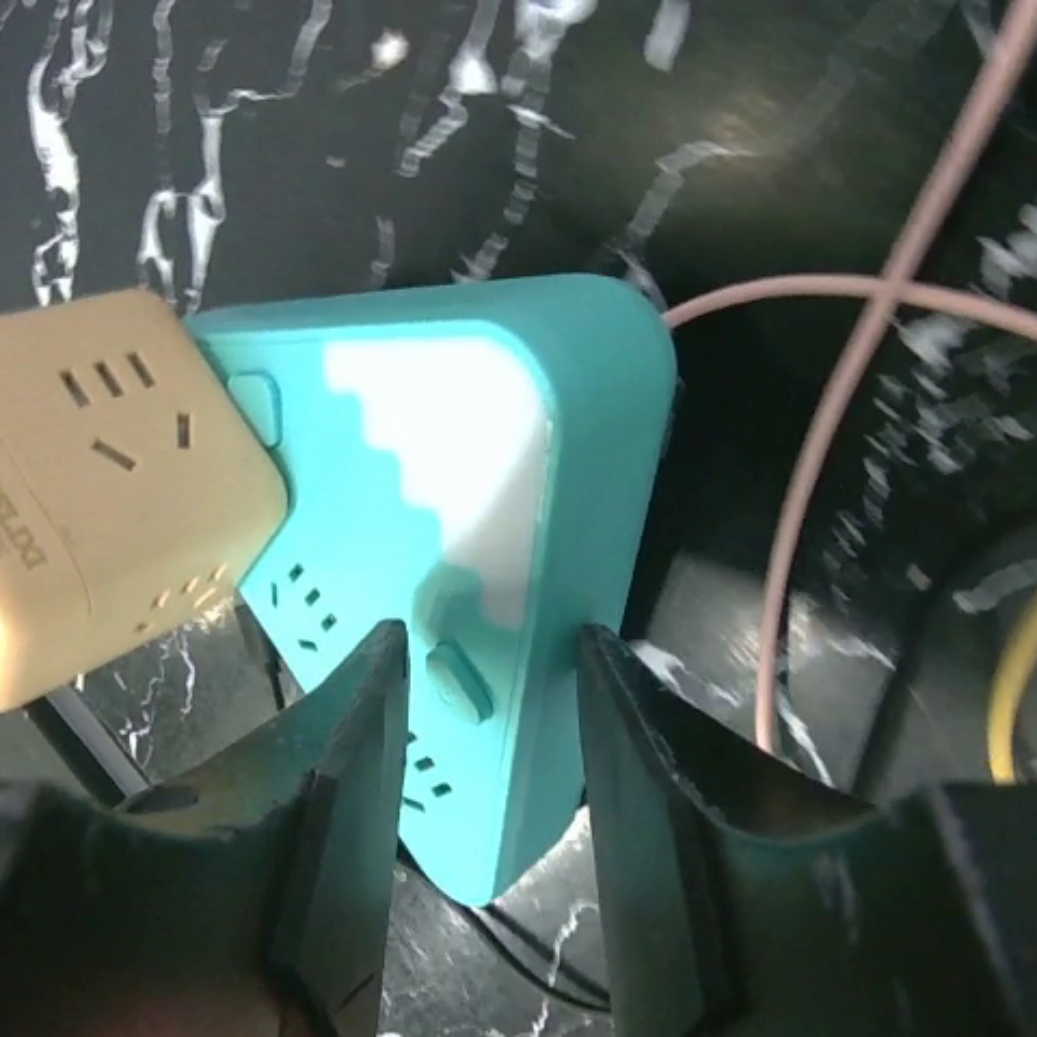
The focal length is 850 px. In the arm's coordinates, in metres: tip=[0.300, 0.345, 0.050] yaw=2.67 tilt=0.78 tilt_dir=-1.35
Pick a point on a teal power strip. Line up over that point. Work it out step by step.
Teal power strip: pixel (463, 433)
Going straight down, the gripper lands at: (493, 637)
Error right in the image ≈ 0.005 m (measured parallel to the ground, though from here the point appears left of the landing spot)
Error up in the image ≈ 0.039 m
Image right, in the arm's axes = (cos(yaw), sin(yaw)) = (cos(2.67), sin(2.67)) = (-0.891, 0.454)
Image up, in the arm's axes = (-sin(yaw), cos(yaw)) = (-0.454, -0.891)
Move = error right × image right + error up × image up = 0.005 × (-0.891, 0.454) + 0.039 × (-0.454, -0.891) = (-0.022, -0.032) m
Goal = tip + move = (0.300, 0.345) + (-0.022, -0.032) = (0.278, 0.313) m
Length of the move = √((-0.022)² + (-0.032)²) = 0.039 m
Lined up before moving (within 0.02 m)? 0.039 ≥ 0.02, so no
